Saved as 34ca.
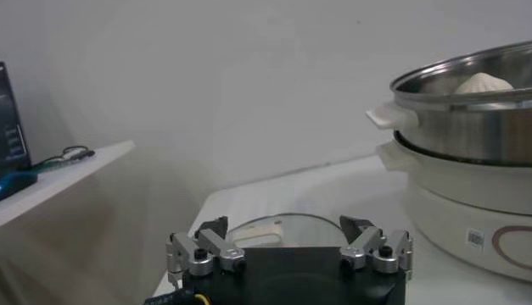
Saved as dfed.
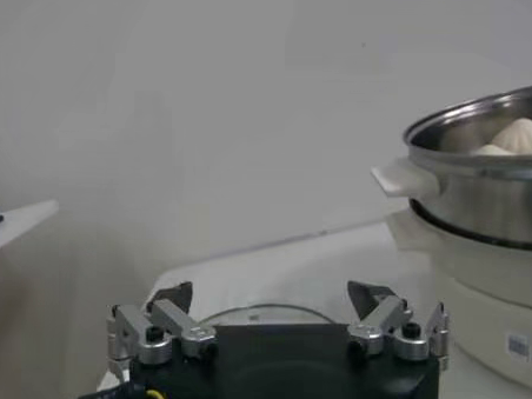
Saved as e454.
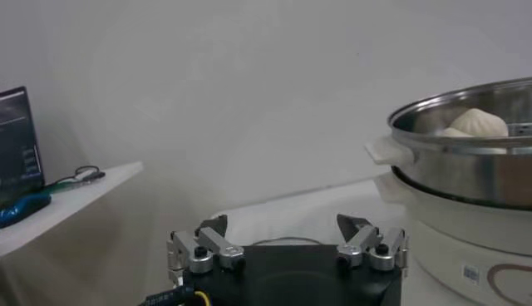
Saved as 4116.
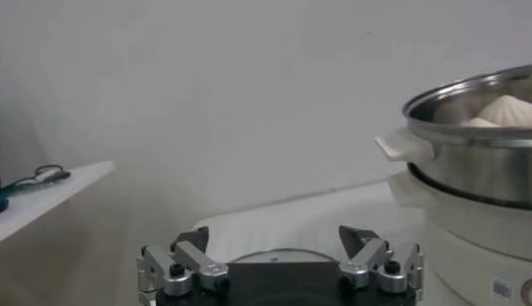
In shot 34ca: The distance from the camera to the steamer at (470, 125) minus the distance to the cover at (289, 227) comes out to -0.248 m.
